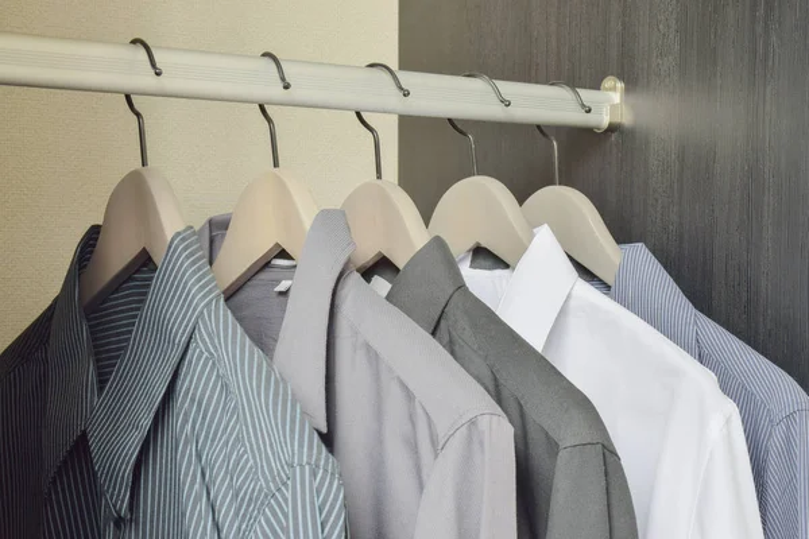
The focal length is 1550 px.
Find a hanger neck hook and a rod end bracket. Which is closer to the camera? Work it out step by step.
Hanger neck hook: pixel (132, 104), depth: about 121.9 cm
Rod end bracket: pixel (616, 105), depth: about 146.0 cm
Comparison: 121.9 < 146.0
Answer: hanger neck hook
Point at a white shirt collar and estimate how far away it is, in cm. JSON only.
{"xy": [540, 289], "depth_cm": 123.8}
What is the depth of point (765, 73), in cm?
129.4
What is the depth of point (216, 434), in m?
1.085
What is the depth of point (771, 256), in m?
1.297
